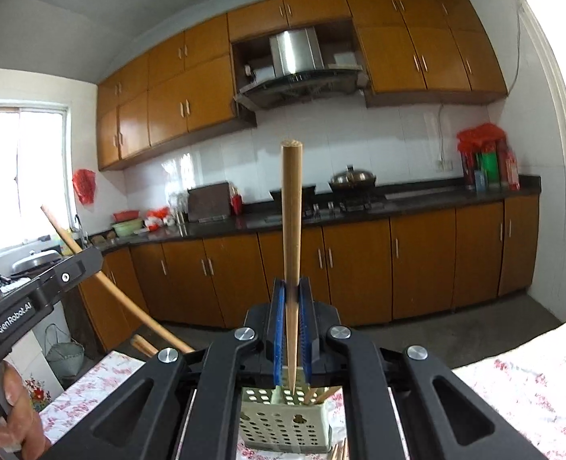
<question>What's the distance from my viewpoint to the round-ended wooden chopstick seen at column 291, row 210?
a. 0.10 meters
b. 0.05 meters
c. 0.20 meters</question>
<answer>a.</answer>
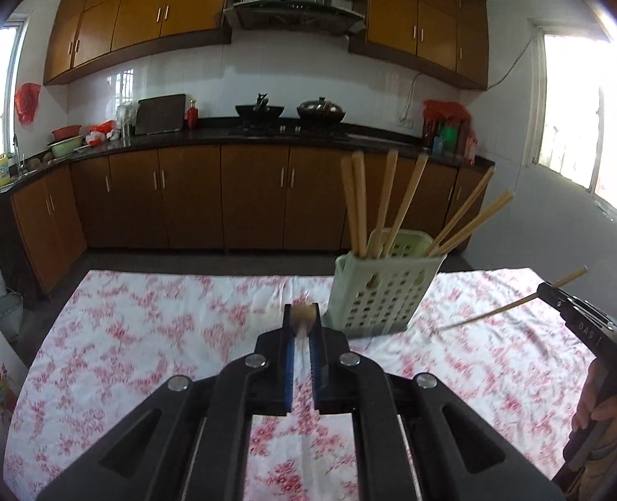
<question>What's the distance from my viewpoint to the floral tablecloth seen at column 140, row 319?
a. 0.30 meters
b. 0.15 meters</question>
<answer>a.</answer>
